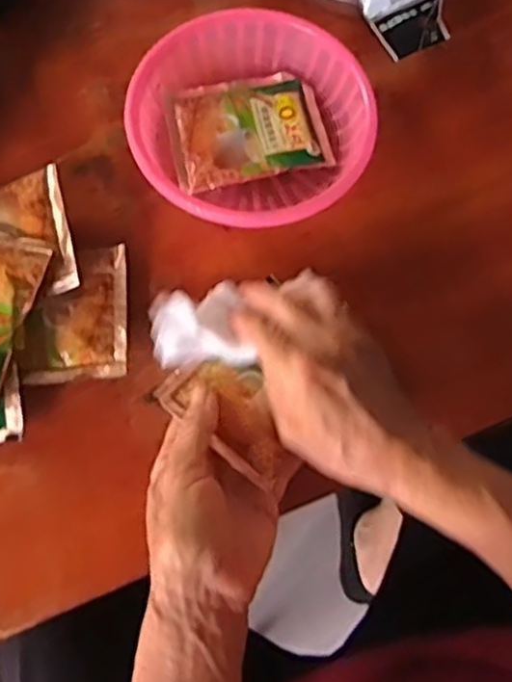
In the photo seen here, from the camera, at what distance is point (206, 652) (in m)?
0.369

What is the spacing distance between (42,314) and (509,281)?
0.321m

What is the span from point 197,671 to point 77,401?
0.554ft

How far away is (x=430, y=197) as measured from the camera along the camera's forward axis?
0.499 metres

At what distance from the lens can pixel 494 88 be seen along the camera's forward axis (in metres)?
0.523

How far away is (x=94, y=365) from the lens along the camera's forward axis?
1.466 feet

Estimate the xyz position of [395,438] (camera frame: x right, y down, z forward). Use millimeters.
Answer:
(73, 46, 378)

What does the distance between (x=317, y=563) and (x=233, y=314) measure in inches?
22.12

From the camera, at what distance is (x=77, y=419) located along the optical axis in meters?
0.451

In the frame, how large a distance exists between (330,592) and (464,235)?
0.551 m

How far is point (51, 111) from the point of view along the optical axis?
1.634 feet

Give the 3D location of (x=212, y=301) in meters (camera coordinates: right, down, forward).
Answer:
(-0.028, -0.030, 0.445)

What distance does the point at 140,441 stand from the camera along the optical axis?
1.485 feet

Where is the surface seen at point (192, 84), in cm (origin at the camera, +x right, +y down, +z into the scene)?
(-4.9, -19.7, 49.1)

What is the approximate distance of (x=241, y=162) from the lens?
474 millimetres

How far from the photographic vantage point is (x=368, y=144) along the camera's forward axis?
44.2 centimetres

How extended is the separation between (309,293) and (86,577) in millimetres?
208
